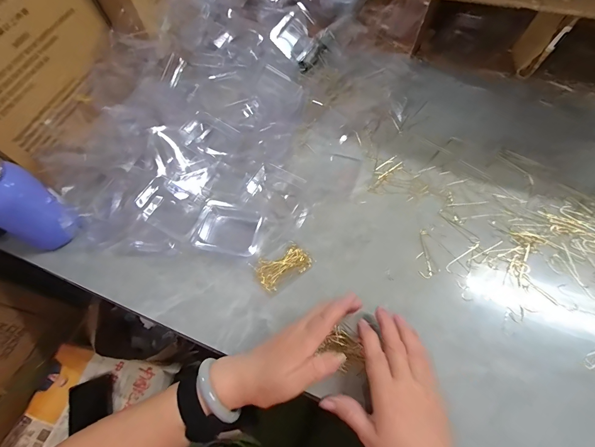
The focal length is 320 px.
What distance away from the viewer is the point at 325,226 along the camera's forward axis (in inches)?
17.58

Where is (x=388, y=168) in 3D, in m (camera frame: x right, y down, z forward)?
(0.139, -0.084, 0.486)

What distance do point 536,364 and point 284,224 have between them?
337 mm

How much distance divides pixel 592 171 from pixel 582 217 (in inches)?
3.12

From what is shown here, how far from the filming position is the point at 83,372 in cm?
64.7

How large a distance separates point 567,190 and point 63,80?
77.5cm

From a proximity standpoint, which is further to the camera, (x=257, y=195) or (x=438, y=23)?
(x=438, y=23)

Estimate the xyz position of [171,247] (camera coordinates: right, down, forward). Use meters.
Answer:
(-0.178, 0.034, 0.450)

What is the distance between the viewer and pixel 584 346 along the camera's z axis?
1.156ft

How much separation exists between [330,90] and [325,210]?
0.245 m

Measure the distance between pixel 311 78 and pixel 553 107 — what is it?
0.410m

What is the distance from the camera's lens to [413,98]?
55.4cm

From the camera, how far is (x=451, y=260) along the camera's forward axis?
0.409 metres

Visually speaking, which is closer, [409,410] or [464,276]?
[409,410]

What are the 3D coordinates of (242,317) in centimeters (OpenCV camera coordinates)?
(-6.9, 11.7, 39.8)

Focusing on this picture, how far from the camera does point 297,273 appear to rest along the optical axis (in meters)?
0.415

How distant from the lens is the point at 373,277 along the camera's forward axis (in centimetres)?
40.7

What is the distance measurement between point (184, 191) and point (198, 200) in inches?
1.03

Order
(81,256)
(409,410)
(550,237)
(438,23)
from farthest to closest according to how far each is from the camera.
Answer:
(438,23), (81,256), (550,237), (409,410)

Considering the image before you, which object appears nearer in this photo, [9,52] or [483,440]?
[483,440]

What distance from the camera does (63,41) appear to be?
1.614 feet

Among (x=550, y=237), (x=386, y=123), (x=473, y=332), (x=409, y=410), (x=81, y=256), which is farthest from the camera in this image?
(x=386, y=123)

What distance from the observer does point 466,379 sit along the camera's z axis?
0.347 metres
